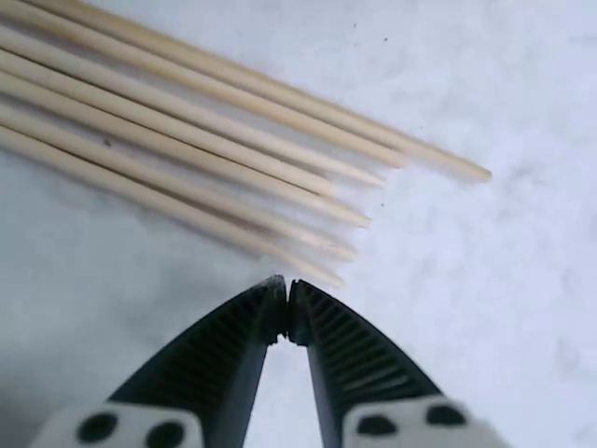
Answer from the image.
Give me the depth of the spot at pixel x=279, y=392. 0.144 m
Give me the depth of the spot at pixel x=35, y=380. 0.122 m
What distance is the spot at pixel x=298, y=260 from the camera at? 0.145 m
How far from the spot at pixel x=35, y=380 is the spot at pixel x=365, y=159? 0.124 m
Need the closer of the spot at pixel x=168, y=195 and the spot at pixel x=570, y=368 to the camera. the spot at pixel x=168, y=195
